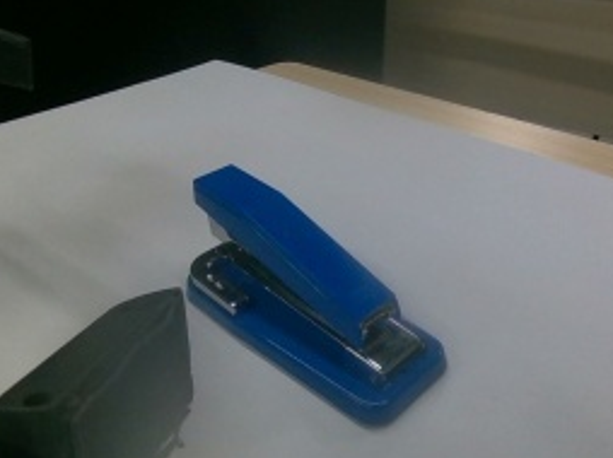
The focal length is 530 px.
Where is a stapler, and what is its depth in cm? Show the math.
Position in the image: (278, 283)
Edge pixels: (256, 351), (341, 249)
Size in the image = sqrt((341 - 256)^2 + (351 - 249)^2) = 133 px
Actual size: about 5.9 cm
Depth = focal length * actual size / size in the image = 530 * 5.9 / 133 = 23.5 cm
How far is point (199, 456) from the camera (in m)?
0.193
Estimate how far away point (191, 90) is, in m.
0.520
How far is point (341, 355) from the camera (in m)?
0.211
